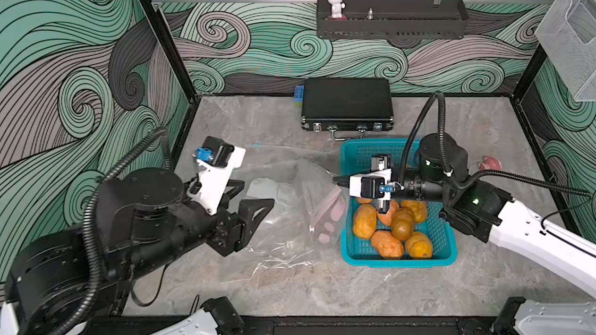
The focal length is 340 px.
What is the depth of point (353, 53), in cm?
115.5
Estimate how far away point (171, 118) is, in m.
1.147
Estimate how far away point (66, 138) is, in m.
0.711
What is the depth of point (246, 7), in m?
1.027
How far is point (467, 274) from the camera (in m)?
0.841
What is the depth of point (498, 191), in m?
0.533
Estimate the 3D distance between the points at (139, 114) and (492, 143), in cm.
106.7
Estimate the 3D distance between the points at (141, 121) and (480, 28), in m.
1.051
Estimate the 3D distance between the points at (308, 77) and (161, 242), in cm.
88.4
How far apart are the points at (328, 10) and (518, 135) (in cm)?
73.6
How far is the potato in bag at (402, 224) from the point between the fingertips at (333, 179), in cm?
30.1
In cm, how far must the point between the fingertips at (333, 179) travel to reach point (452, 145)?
22.4
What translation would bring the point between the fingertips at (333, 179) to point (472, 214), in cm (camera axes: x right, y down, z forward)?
20.9, 3.2, -12.1
